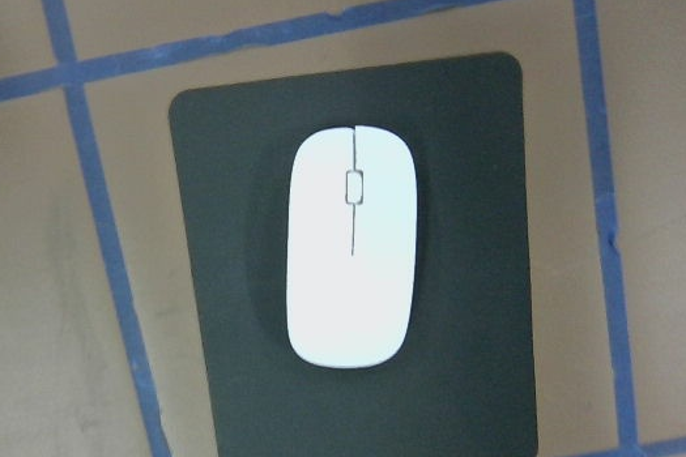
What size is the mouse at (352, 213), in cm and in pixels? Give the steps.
Physical span ~ 12.7 cm
Opposite edges: (347, 366), (355, 125)
Span in the image = sqrt((355 - 347)**2 + (366 - 125)**2) = 241 px
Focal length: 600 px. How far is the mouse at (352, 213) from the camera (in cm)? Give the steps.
Depth = focal length * physical span / span in the image = 600 * 12.7 / 241 = 31.6 cm
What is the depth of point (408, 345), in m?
0.34
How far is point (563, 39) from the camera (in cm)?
31.3
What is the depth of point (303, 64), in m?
0.32
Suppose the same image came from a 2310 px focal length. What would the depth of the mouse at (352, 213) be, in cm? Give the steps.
Depth = focal length * physical span / span in the image = 2310 * 12.7 / 241 = 121.7 cm
